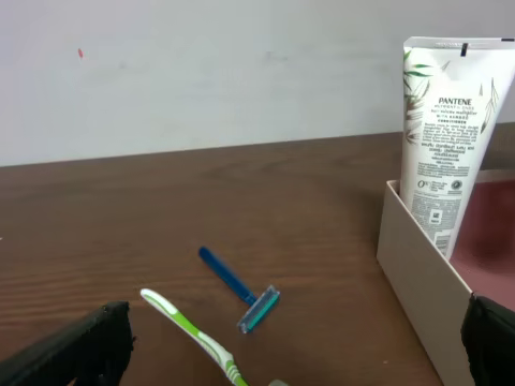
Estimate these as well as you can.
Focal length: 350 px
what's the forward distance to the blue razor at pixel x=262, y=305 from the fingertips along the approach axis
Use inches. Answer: 6.2 in
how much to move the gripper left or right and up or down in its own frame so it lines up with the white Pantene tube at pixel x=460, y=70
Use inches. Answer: right by 4.4 in / up by 1.8 in
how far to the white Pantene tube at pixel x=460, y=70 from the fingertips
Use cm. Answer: 21.1 cm
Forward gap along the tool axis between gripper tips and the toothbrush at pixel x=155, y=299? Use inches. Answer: 6.4 in
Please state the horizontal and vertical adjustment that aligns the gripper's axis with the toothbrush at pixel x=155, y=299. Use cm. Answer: left by 12.0 cm / down by 14.7 cm
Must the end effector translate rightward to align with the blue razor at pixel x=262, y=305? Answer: nope
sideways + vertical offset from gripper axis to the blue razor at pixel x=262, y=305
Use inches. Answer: left by 1.0 in / down by 5.8 in
